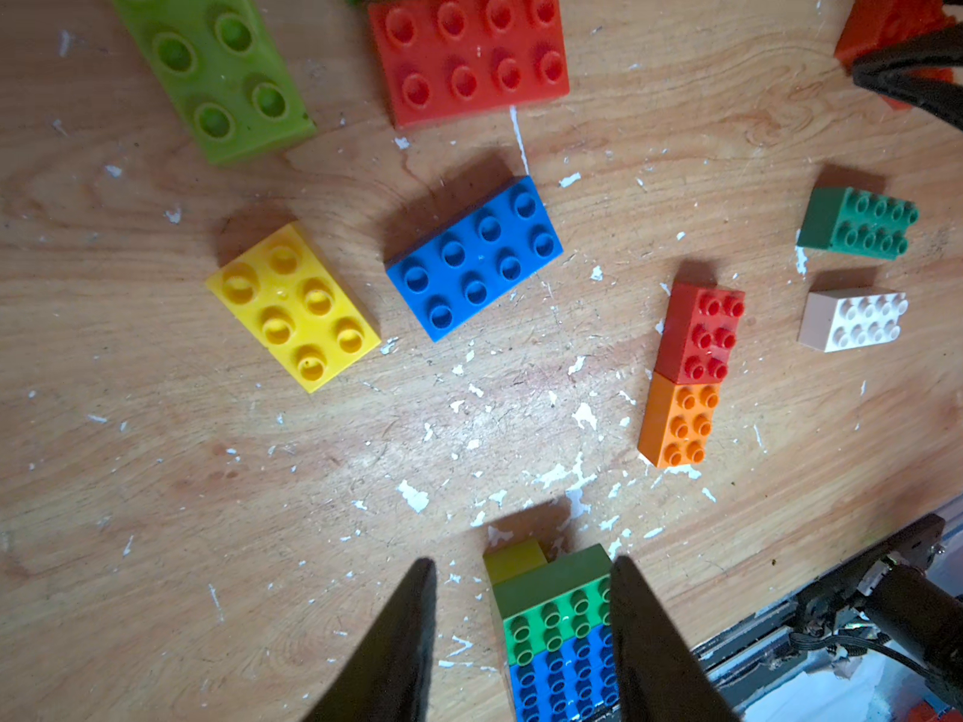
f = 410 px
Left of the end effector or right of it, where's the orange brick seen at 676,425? Right.
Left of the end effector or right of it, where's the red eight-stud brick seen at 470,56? Left.
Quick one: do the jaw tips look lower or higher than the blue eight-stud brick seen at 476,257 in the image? Lower.
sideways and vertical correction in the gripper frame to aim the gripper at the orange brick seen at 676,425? 8.3 cm to the right and 4.5 cm down.
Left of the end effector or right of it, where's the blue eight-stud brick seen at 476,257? Left.
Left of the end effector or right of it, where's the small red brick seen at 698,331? Right.
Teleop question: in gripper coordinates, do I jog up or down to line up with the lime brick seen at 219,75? Up.
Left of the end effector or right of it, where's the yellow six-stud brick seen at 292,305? Left.
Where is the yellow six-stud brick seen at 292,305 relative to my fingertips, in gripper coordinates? 7.8 cm to the left, 3.8 cm up and 6.8 cm forward.
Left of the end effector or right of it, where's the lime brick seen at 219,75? Left.
